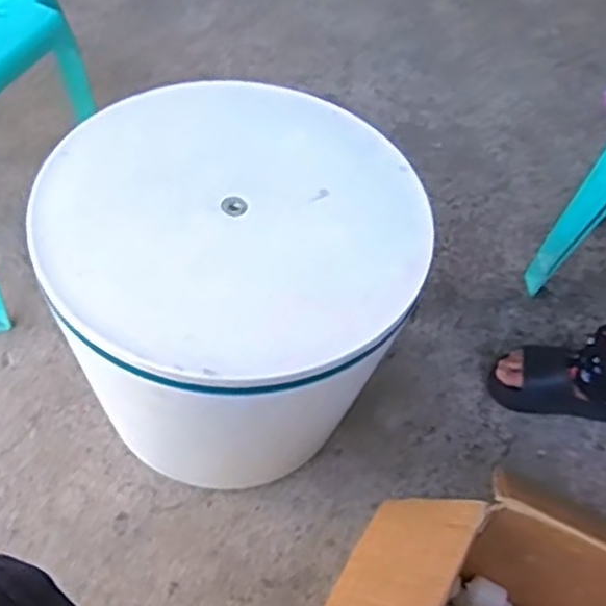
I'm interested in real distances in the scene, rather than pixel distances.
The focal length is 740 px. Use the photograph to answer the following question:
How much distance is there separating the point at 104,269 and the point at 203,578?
1.591 ft

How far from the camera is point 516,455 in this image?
4.001 feet

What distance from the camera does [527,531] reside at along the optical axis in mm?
873

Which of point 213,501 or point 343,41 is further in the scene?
point 343,41

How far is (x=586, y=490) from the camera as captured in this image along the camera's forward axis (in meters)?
1.20

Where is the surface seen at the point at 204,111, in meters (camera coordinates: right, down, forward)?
(-0.135, -0.260, 1.003)

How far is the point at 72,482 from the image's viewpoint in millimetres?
1095

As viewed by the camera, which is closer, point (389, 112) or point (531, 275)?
point (531, 275)

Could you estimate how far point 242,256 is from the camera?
868 millimetres

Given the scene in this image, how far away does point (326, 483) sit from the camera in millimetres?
1138

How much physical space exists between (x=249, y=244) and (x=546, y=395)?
0.65 meters

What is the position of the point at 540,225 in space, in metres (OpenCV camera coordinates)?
(0.497, -0.162, 1.573)

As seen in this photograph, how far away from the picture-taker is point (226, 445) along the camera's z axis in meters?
1.10

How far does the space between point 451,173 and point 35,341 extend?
947 millimetres

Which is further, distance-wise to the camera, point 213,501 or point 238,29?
point 238,29

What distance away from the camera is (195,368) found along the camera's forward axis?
77.2cm

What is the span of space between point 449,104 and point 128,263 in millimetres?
1215

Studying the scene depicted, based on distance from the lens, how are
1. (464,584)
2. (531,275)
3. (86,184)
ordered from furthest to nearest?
(531,275) > (464,584) > (86,184)

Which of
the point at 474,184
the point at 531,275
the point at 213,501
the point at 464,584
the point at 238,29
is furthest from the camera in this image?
the point at 238,29

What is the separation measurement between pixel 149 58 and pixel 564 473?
1287mm

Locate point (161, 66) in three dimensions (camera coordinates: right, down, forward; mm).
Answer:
(-336, -561, 1743)

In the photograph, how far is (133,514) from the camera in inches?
42.42

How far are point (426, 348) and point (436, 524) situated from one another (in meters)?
0.50
